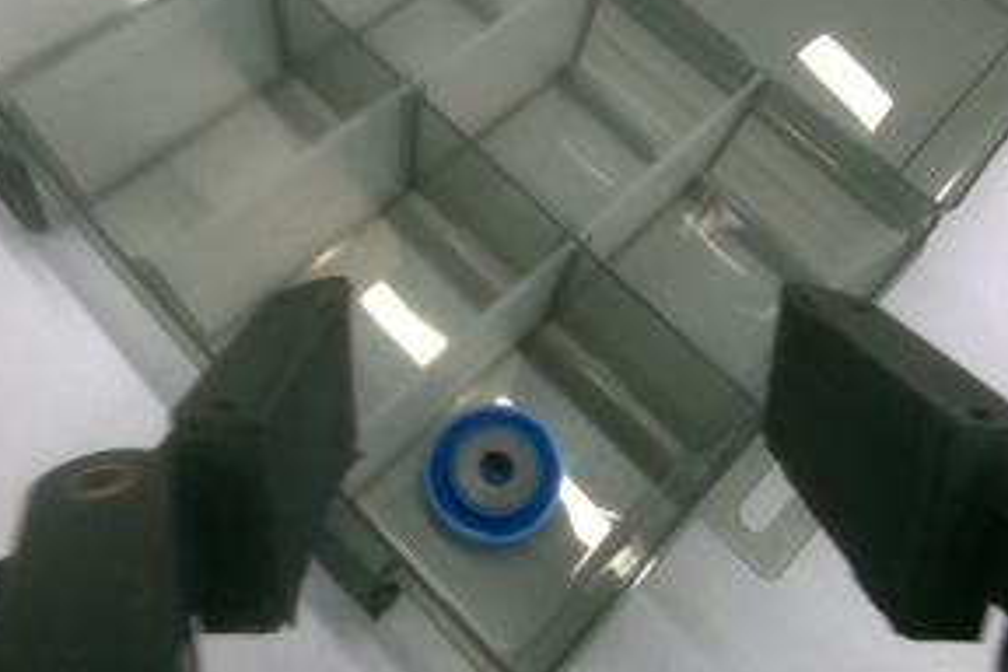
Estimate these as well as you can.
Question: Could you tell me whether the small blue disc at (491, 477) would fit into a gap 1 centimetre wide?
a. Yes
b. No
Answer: b

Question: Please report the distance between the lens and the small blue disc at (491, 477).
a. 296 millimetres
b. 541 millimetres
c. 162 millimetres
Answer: c

